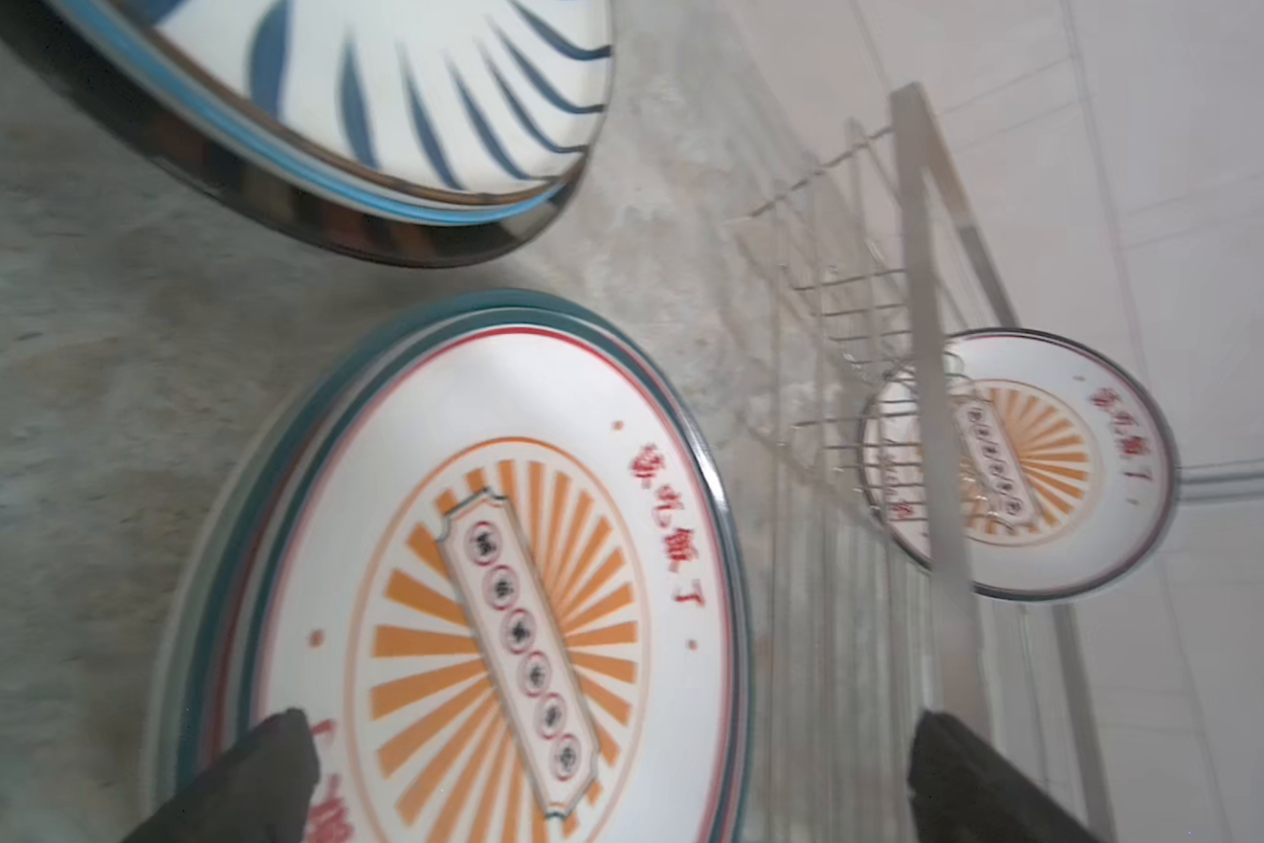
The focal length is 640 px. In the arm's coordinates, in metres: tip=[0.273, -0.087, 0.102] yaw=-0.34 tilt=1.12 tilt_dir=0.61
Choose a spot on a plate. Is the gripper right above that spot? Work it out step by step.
Plate: at (462, 574)
Where the gripper would land: (339, 717)
Error right in the image: about 0.031 m
Error up in the image: about 0.029 m
Image right, in the arm's axes = (cos(yaw), sin(yaw)) = (cos(-0.34), sin(-0.34)) = (0.943, -0.333)
Image up, in the arm's axes = (-sin(yaw), cos(yaw)) = (0.333, 0.943)
Move = error right * image right + error up * image up = 0.031 * (0.943, -0.333) + 0.029 * (0.333, 0.943) = (0.039, 0.017) m
Goal = tip + move = (0.273, -0.087) + (0.039, 0.017) = (0.312, -0.070) m
Distance to move = sqrt(0.039^2 + 0.017^2) = 0.043 m
Lined up (within 0.02 m)? 0.043 >= 0.02, so no
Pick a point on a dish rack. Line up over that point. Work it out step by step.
Dish rack: at (832, 714)
Where the gripper would land: (339, 717)
Error right in the image: about 0.328 m
Error up in the image: about -0.028 m
Image right, in the arm's axes = (cos(yaw), sin(yaw)) = (cos(-0.34), sin(-0.34)) = (0.943, -0.333)
Image up, in the arm's axes = (-sin(yaw), cos(yaw)) = (0.333, 0.943)
Move = error right * image right + error up * image up = 0.328 * (0.943, -0.333) + (-0.028) * (0.333, 0.943) = (0.300, -0.136) m
Goal = tip + move = (0.273, -0.087) + (0.300, -0.136) = (0.573, -0.223) m
Distance to move = sqrt(0.300^2 + (-0.136)^2) = 0.329 m
Lined up already (within 0.02 m)? 0.329 >= 0.02, so no
